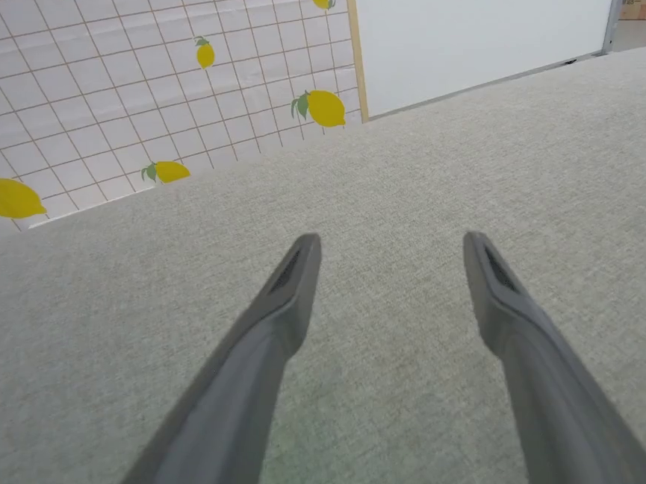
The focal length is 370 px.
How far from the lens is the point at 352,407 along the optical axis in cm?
10.9

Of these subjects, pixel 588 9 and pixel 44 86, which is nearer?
pixel 44 86

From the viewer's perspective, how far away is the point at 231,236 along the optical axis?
0.617ft

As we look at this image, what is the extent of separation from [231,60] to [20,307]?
611mm

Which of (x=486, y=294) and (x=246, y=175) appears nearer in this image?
(x=486, y=294)

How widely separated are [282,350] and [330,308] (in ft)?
0.193

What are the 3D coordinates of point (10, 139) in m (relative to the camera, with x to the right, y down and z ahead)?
(-0.493, -0.165, 0.625)

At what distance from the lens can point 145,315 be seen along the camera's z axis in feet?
0.510

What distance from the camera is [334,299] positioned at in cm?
14.1

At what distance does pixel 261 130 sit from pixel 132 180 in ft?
0.845

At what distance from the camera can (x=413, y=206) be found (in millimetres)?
178

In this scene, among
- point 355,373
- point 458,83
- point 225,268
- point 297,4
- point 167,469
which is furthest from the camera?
point 458,83

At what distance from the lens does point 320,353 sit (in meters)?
0.124

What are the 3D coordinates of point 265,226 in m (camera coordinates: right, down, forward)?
(-0.028, -0.008, 0.190)

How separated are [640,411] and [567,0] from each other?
147.4 cm

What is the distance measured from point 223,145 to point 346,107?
0.275 metres

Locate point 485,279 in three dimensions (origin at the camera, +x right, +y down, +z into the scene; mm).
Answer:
(39, 9, 83)

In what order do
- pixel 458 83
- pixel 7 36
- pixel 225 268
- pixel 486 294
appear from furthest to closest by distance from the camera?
1. pixel 458 83
2. pixel 7 36
3. pixel 225 268
4. pixel 486 294

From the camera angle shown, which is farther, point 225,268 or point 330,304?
point 225,268

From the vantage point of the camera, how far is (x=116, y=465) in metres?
0.111

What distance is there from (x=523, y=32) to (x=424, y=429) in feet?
4.445

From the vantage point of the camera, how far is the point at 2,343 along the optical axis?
6.33 inches

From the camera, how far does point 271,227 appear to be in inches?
7.38
